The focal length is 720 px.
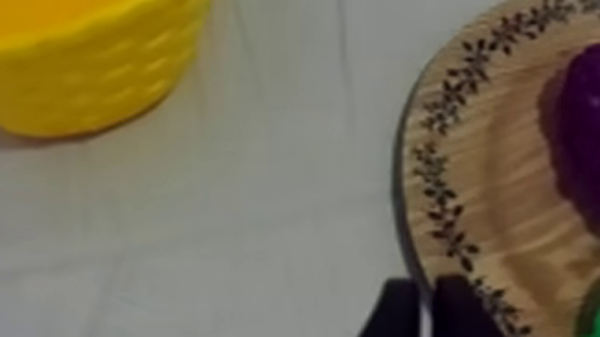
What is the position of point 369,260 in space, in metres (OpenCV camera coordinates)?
(0.039, 0.052, 0.402)

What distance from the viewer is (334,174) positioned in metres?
0.430

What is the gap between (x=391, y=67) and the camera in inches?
18.43

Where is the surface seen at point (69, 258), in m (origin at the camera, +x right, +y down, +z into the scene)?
(-0.137, 0.052, 0.401)

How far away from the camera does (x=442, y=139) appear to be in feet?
1.410

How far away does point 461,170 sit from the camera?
0.421 m

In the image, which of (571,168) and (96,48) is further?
(571,168)

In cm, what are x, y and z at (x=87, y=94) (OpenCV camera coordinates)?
(-11.9, -4.0, 38.4)

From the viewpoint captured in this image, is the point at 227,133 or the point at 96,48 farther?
the point at 227,133

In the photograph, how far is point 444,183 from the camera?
0.416 meters

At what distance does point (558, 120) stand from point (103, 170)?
0.940ft

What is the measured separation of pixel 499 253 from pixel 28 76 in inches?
10.97

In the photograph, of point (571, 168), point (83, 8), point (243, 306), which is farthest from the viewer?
point (83, 8)

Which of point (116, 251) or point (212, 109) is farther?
point (212, 109)

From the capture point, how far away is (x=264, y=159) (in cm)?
43.4

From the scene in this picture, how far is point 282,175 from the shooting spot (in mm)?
429

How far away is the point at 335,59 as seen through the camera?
0.471 m

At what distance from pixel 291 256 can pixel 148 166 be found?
10.5cm

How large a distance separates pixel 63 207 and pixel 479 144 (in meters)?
0.259

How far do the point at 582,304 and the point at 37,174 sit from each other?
34.0 cm

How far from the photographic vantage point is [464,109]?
0.441 metres

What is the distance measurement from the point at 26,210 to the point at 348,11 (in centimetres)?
25.4

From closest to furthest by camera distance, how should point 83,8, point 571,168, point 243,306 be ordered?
1. point 243,306
2. point 571,168
3. point 83,8
